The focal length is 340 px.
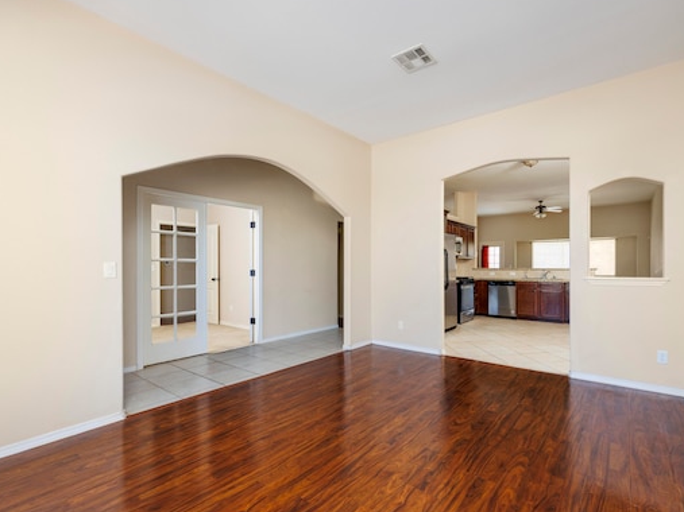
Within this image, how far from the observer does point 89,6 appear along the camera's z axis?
8.41 ft

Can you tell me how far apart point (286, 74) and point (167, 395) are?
3.29 meters

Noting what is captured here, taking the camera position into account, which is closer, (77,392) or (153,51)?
(77,392)

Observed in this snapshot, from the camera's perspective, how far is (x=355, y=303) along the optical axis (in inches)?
193

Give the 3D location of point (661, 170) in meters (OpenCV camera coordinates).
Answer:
(3.02, -0.80, 3.07)

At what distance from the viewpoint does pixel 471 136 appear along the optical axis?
427cm

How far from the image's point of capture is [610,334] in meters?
3.26

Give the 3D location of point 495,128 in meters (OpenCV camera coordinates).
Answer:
(1.88, -1.54, 4.06)

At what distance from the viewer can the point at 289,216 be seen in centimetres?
584

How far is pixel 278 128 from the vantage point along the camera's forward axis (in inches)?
154

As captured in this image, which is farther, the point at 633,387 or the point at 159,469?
the point at 633,387

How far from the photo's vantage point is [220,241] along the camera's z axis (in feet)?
21.1

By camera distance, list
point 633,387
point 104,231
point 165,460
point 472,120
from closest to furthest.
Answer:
point 165,460 < point 104,231 < point 633,387 < point 472,120

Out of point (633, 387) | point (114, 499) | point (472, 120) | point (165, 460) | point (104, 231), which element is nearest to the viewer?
point (114, 499)

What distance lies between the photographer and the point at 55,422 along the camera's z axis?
93.9 inches

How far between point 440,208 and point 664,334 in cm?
268

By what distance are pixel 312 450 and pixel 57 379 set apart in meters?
1.86

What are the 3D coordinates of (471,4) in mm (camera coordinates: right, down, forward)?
(929, -1787, 2419)

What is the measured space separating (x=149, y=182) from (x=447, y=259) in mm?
4741

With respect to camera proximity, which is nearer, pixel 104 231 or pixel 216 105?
pixel 104 231

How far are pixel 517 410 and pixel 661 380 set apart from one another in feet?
5.12

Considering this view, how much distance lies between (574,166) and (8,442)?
5286mm

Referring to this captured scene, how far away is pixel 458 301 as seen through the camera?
6888mm
